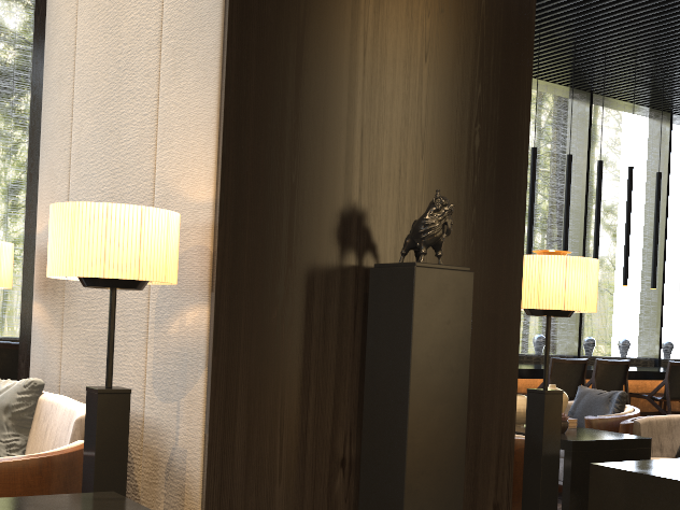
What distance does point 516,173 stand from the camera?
355cm

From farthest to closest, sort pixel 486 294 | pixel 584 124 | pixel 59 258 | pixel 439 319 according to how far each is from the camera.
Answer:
pixel 584 124, pixel 486 294, pixel 439 319, pixel 59 258

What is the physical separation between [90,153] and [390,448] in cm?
186

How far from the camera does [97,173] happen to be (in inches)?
152

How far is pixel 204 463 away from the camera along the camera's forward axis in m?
2.86

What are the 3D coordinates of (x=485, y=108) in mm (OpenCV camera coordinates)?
(524, -525, 3475)

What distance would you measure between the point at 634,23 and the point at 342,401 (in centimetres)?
698

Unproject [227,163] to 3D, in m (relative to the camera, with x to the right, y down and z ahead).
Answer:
(-0.34, -0.27, 2.89)

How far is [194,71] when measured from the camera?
315 centimetres

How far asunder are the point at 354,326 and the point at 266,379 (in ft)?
1.20

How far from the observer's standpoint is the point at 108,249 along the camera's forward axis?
2.64m

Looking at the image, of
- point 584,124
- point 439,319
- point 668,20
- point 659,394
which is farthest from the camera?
point 584,124

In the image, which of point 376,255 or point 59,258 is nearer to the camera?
point 59,258

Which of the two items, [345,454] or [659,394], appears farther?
[659,394]

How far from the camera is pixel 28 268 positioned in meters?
4.59

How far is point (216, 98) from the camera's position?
3.00 m

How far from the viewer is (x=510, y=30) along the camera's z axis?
11.7 ft

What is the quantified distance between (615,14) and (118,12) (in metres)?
6.13

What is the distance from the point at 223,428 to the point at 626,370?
6775 millimetres

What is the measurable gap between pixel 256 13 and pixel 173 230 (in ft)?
2.38

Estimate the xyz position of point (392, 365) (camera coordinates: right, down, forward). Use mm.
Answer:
(163, 345, 2960)

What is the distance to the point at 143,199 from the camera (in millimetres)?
3444

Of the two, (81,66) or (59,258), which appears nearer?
(59,258)
